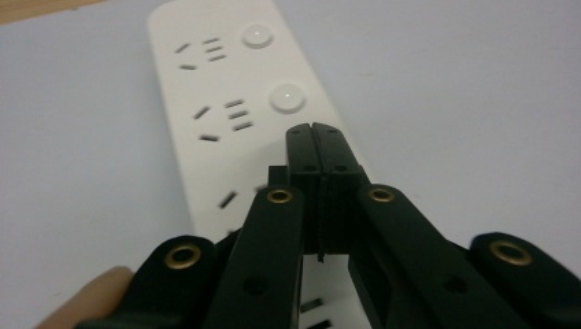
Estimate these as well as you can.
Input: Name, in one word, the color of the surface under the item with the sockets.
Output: White
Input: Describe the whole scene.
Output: A black gripper with brass-colored rings at its joints is held closed over a white power strip with slotted sockets and round buttons. The strip lies on a pale, plain surface. Part of what looks like a finger shows at the lower left, and a bit of brownish surface shows at the top left.
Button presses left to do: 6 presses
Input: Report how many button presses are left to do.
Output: 6 presses
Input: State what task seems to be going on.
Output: Possibly pressing a switch
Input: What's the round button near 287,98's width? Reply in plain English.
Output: Somewhere near 1.5 cm.
